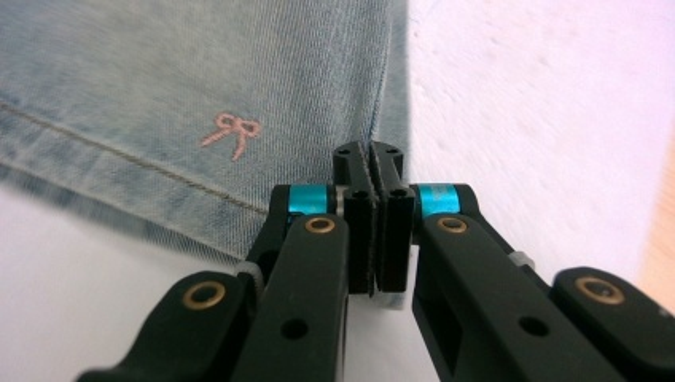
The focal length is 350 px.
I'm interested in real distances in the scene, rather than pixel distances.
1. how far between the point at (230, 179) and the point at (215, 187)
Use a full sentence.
A straight line from the point at (230, 179) to the point at (215, 187) would be 0.5 centimeters long.
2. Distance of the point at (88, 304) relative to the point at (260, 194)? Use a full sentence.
The point at (260, 194) and the point at (88, 304) are 6.4 centimeters apart.
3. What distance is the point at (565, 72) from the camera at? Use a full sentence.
Judging by eye, the point at (565, 72) is 16.4 centimeters from the camera.
